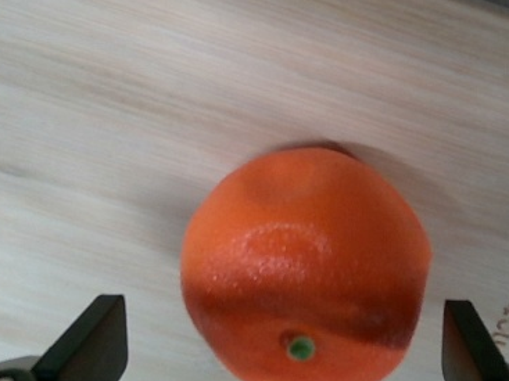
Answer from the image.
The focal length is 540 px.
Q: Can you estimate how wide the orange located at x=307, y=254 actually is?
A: approximately 7.3 cm
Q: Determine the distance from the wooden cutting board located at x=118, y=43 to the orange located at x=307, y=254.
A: approximately 9.0 cm
